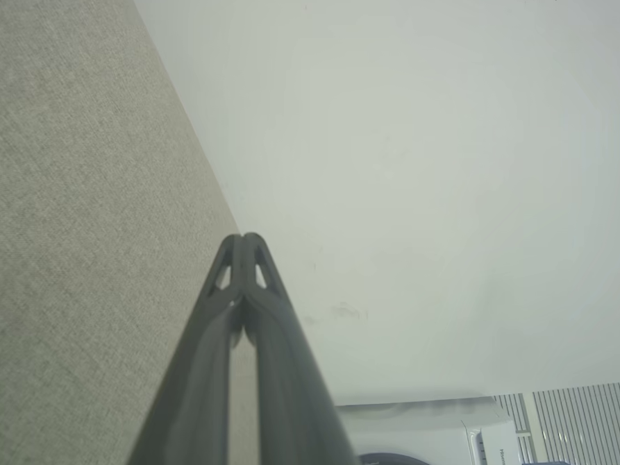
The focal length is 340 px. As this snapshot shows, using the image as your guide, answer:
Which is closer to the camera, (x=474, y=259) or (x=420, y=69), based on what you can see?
(x=420, y=69)

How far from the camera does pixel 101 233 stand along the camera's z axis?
7.42 inches

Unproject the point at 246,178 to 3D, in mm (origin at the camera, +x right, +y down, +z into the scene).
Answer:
(-126, -109, 667)

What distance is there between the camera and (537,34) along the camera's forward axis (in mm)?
545

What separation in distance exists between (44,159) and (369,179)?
590 millimetres

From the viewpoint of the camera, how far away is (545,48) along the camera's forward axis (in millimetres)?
559

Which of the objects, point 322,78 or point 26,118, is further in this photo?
point 322,78

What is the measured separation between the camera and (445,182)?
0.698 metres

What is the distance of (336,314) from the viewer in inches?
36.51

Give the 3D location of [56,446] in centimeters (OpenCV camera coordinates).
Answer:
(-11.9, 10.3, 14.4)

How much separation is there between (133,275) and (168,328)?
5.2 cm

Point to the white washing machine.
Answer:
(437, 432)

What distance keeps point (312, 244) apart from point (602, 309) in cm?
71.3

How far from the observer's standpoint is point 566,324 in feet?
3.090

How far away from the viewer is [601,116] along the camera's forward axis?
2.074 feet

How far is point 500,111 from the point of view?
0.618 m

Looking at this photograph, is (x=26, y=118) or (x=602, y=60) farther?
(x=602, y=60)

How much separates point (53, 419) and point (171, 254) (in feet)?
0.450
